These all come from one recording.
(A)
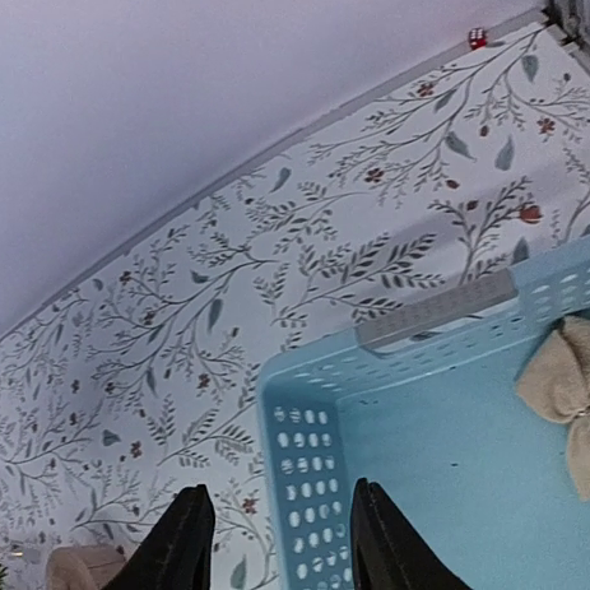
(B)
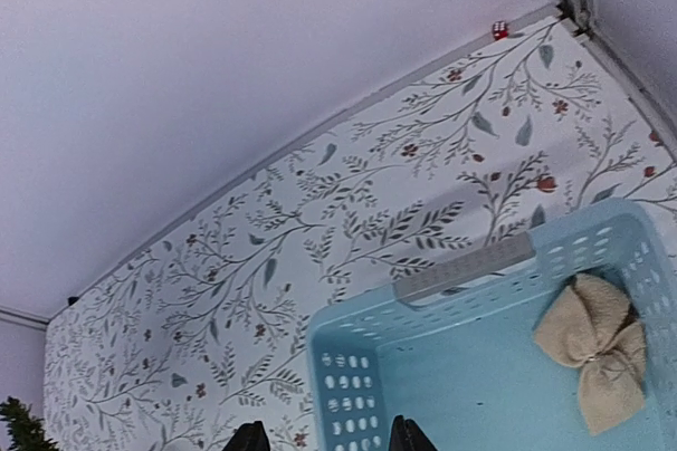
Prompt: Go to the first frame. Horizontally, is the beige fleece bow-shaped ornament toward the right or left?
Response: right

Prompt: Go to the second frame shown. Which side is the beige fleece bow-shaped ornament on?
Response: right

